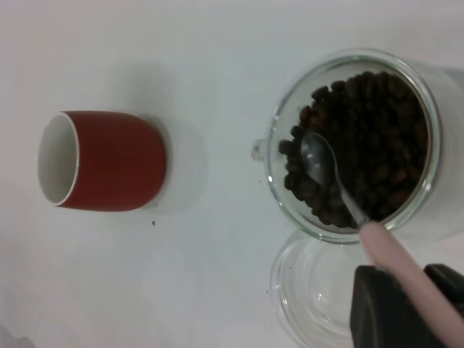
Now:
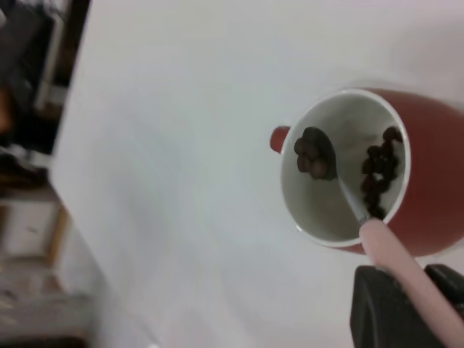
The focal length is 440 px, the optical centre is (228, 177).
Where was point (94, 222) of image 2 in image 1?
out of view
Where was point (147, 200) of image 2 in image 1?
[10, 239]
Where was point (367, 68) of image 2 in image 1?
[108, 103]
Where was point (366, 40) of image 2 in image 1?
[105, 86]
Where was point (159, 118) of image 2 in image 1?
[10, 172]
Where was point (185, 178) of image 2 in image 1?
[31, 211]
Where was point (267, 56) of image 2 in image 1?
[63, 108]
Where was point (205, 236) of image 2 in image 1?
[48, 249]
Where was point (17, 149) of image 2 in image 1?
out of view
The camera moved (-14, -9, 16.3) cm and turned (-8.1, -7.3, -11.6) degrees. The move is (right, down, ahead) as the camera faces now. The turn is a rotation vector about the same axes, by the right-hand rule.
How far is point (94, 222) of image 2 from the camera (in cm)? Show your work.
Match in image 1: out of view, so can't triangulate
Depth by eye ~ 64.3 cm
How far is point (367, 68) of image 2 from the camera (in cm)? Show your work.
Match in image 1: (108, 103)
Lens distortion: small
Without the rotation = (108, 103) rotated by (8.1, 7.3, 11.6) degrees = (187, 22)
Parallax in x = 187 - 367 = -180 px
Pixels from centre = 187 - 228 = -41 px
Depth = (focal length * move right - pixels from centre * move ahead) / parallax = (440 * (-14) - (-41) * 16.3) / (-180) = (-6160 - (-668.3)) / (-180) = -5491.7 / (-180) = 30.5 cm
